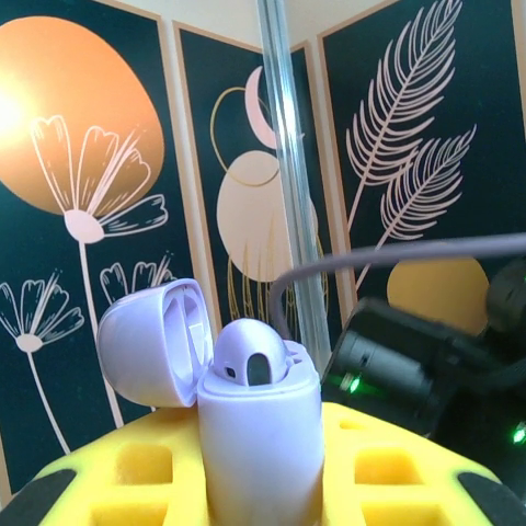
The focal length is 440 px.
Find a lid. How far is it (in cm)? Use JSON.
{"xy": [155, 333], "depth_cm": 6.9}
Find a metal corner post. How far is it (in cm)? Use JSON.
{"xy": [315, 318], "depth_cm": 89.0}
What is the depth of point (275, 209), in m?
0.861
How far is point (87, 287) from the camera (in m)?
0.569
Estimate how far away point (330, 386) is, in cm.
23.3
